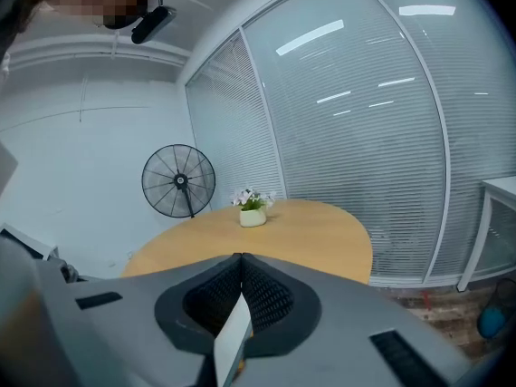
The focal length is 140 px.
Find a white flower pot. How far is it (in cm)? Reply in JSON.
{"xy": [250, 218], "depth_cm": 60.3}
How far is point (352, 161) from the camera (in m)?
0.668
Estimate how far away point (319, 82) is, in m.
0.662
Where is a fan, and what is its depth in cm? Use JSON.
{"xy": [177, 179], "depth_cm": 135.1}
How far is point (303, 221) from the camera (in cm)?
53.7
